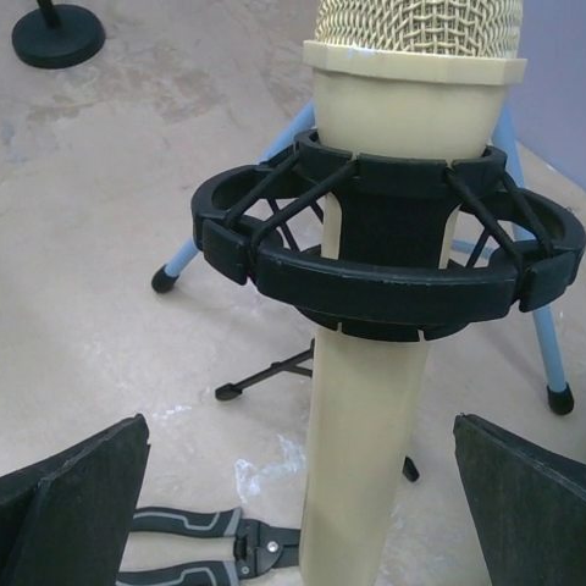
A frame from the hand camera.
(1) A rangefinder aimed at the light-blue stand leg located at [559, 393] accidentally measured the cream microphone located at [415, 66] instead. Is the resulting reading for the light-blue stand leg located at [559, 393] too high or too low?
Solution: too low
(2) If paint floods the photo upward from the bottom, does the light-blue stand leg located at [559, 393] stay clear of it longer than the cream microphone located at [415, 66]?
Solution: no
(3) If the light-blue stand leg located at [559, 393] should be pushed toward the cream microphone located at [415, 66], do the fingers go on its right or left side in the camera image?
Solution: right
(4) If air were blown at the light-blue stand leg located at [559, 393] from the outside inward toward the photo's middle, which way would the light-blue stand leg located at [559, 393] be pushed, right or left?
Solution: left
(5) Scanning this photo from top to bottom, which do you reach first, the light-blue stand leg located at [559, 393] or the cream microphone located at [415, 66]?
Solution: the cream microphone
